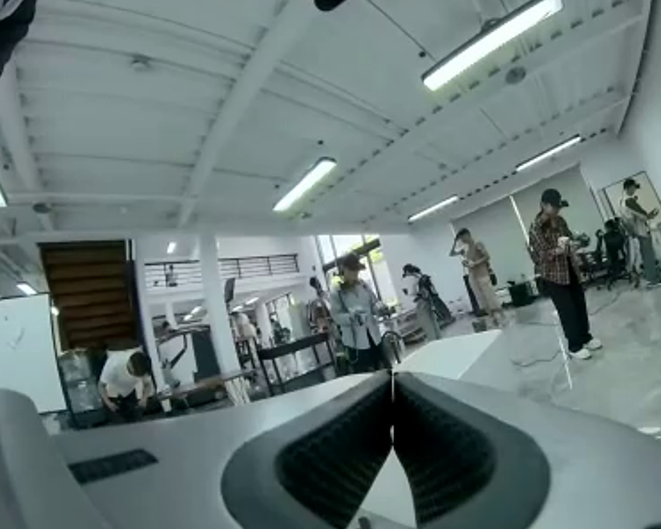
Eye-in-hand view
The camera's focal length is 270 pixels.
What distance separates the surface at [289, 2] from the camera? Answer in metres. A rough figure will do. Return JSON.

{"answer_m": 1.23}

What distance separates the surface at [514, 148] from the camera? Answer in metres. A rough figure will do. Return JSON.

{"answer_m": 3.40}

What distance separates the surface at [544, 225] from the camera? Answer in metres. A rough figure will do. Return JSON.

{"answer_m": 1.91}

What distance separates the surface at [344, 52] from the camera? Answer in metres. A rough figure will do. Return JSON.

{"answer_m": 1.69}

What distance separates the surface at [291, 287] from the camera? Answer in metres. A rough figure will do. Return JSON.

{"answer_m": 5.32}

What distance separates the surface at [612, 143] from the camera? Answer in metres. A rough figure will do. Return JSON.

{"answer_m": 2.77}

